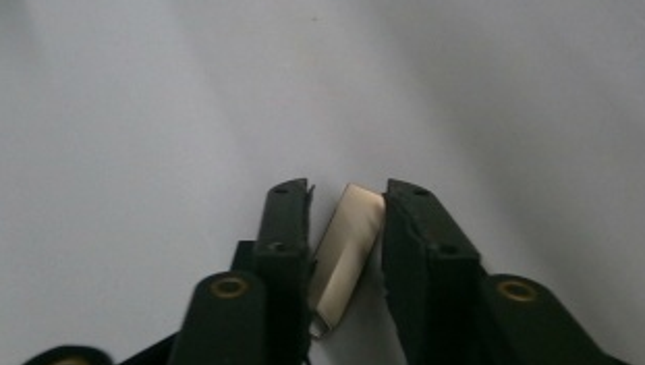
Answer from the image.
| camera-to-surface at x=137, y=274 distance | 11.2 centimetres. |
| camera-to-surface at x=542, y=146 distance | 12.2 centimetres. |
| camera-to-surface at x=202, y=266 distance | 11.2 centimetres. |
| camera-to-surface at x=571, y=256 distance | 11.2 centimetres. |
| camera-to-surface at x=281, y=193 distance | 9.3 centimetres. |
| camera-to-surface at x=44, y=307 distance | 10.9 centimetres. |
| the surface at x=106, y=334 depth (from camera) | 10.7 centimetres. |
